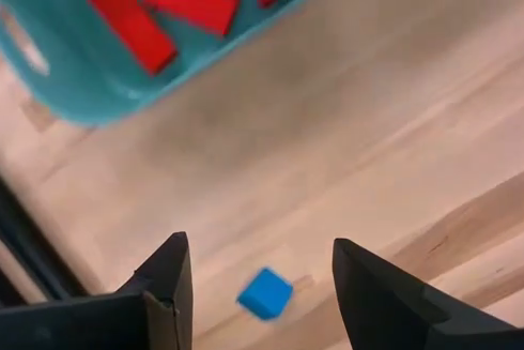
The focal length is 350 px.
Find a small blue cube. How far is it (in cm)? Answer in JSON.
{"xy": [264, 298], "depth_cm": 27.6}
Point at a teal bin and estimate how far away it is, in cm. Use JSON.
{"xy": [98, 76], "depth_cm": 25.1}
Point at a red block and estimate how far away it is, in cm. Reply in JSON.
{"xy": [210, 19], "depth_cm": 23.3}
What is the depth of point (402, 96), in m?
0.25
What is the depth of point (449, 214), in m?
0.27
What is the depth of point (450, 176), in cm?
26.0
